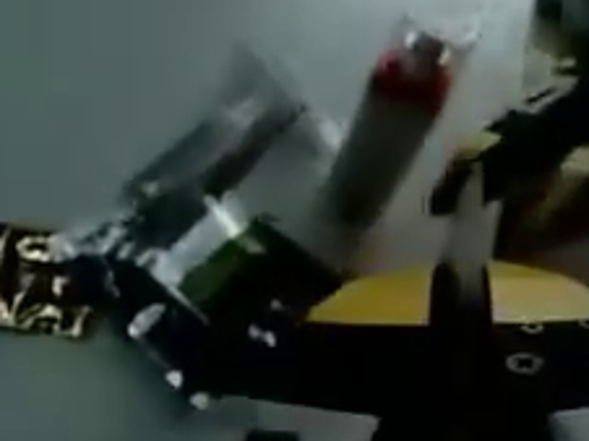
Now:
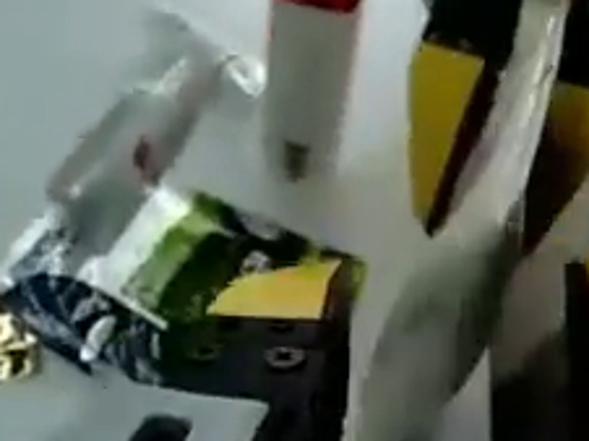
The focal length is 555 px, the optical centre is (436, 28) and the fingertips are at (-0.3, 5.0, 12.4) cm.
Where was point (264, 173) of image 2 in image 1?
[316, 213]
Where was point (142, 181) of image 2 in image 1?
[205, 193]
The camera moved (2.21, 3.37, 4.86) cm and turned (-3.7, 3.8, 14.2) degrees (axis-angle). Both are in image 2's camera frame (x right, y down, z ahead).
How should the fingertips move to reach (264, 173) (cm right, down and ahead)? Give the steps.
Match in image 1: (316, 213)
Lens distortion: too large to triangulate
Depth ≈ 28.2 cm
Right of the camera ≈ -9.3 cm
Down from the camera ≈ 7.8 cm
Offset = (right, down, depth) − fingertips = (-9.3, 7.8, 28.2) − (-0.3, 5.0, 12.4) = (-9.0, 2.8, 15.8) cm
Between the fingers? no
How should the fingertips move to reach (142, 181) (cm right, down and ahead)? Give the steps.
Match in image 1: (205, 193)
Lens distortion: too large to triangulate
Depth ≈ 25.3 cm
Right of the camera ≈ -15.5 cm
Down from the camera ≈ 8.0 cm
Offset = (right, down, depth) − fingertips = (-15.5, 8.0, 25.3) − (-0.3, 5.0, 12.4) = (-15.2, 3.0, 12.9) cm
Between the fingers? no
